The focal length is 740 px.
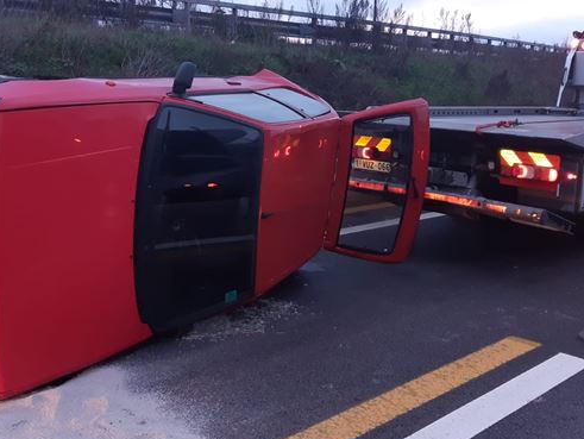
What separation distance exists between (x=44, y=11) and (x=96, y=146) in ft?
33.9

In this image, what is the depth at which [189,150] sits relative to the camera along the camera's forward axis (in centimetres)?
424

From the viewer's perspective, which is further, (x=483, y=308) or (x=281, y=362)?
(x=483, y=308)

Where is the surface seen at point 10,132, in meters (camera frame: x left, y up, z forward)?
(1.30, 0.40, 3.44)

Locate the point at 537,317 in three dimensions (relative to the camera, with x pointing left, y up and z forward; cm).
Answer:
(-179, -71, 541)

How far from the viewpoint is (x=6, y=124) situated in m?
3.42

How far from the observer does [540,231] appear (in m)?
8.25

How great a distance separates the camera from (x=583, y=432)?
3.74 meters

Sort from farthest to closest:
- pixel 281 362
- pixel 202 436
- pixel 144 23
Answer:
pixel 144 23 → pixel 281 362 → pixel 202 436

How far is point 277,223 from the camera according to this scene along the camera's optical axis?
200 inches

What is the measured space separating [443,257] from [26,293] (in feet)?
14.0

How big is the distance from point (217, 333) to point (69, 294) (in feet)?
4.17

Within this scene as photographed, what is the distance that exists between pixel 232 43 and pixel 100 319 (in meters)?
12.1

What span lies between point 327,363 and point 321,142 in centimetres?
166

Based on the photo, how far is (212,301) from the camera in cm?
473

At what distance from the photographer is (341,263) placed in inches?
261

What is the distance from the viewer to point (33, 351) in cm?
383

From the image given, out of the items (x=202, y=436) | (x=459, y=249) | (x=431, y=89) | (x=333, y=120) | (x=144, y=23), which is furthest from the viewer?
(x=431, y=89)

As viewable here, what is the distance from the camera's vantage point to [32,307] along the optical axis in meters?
3.73

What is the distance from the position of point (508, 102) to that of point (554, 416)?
1693cm

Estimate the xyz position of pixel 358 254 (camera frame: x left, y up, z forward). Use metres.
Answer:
(-0.52, -0.27, 5.76)

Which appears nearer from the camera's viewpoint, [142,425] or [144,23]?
[142,425]

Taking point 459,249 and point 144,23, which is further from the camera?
point 144,23
